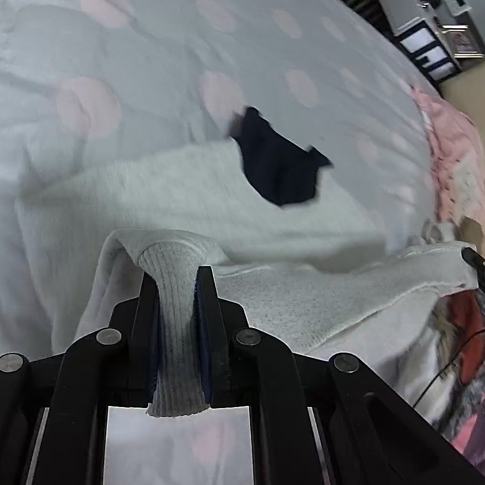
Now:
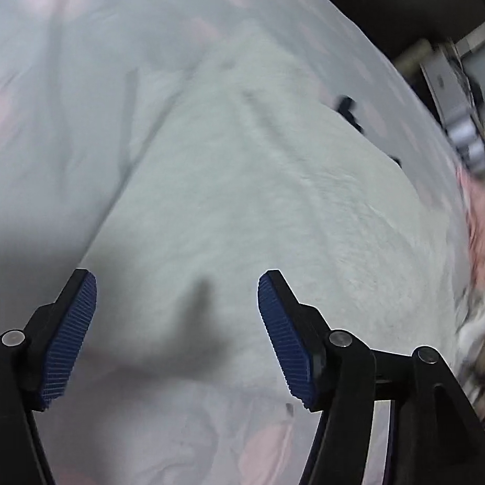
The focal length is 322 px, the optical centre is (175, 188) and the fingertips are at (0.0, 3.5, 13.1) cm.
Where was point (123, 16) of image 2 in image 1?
out of view
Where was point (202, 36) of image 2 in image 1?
[78, 107]
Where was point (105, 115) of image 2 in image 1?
[10, 258]
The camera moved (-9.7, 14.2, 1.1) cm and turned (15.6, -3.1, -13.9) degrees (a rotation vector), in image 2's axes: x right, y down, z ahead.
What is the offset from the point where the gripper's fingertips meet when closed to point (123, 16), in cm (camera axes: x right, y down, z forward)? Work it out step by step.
Same point in image 1: out of view, so can't triangulate
Estimated depth: about 26.8 cm
Right of the camera: about -4.9 cm
Down from the camera: about -16.1 cm
Offset = (right, down, depth) - fingertips = (-4.9, -16.1, 26.8) - (0.0, 3.5, 13.1) = (-4.9, -19.6, 13.7) cm
Between the fingers? no
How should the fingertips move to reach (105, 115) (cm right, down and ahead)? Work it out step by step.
Same point in image 1: (10, 258)
Lens distortion: large, but it mostly cancels out here
With the camera's turn undone = (10, 258) rotated by (-15.6, 3.1, 13.9) degrees = (-5, 309)
Parallax in y = 309 - 115 = 194 px
Pixels from centre = 309 - 188 = 121 px
Depth = (focal length * move down - pixels from centre * move ahead) / parallax = (322 * 14.2 - 121 * 1.1) / 194 = (4572.4 - 133.1) / 194 = 4439.3 / 194 = 22.9 cm
Right of the camera: about -5.1 cm
Down from the camera: about -5.4 cm
Offset = (right, down, depth) - fingertips = (-5.1, -5.4, 22.9) - (0.0, 3.5, 13.1) = (-5.1, -8.9, 9.8) cm
Between the fingers? no
